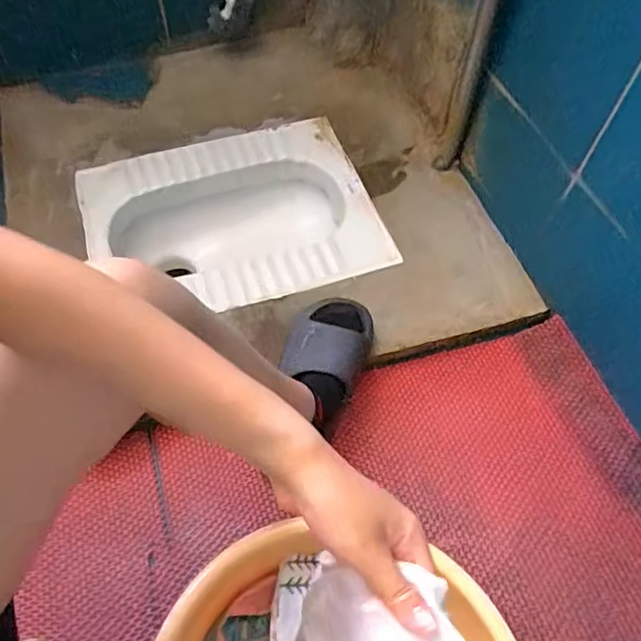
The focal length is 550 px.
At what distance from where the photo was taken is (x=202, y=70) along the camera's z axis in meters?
1.150

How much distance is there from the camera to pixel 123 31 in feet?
3.524

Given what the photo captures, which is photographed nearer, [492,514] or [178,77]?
[492,514]

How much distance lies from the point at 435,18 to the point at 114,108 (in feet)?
2.086

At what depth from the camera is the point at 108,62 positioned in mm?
1107

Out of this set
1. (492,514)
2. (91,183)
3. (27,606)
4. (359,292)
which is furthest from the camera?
(91,183)

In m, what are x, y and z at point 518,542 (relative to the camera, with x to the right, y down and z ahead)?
(0.256, 0.289, 0.715)

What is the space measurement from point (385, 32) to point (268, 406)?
105.9 centimetres

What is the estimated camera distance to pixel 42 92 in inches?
40.52

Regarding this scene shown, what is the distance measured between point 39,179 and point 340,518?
0.969m

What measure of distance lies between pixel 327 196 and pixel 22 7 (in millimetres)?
623

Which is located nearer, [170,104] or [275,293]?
[275,293]

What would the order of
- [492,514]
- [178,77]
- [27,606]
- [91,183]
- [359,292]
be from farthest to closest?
[178,77] > [91,183] > [359,292] > [492,514] > [27,606]

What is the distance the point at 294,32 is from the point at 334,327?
2.454ft

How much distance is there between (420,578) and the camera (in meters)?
0.307

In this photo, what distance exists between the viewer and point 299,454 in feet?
1.023

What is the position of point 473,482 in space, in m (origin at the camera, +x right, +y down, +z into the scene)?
(0.210, 0.224, 0.760)

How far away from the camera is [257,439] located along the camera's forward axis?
31.5 cm

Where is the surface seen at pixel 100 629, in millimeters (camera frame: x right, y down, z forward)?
(-265, 372, 634)

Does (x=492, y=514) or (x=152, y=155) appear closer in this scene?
(x=492, y=514)

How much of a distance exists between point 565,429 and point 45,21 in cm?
112.6

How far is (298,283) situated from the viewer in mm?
928

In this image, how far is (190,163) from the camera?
1023 millimetres
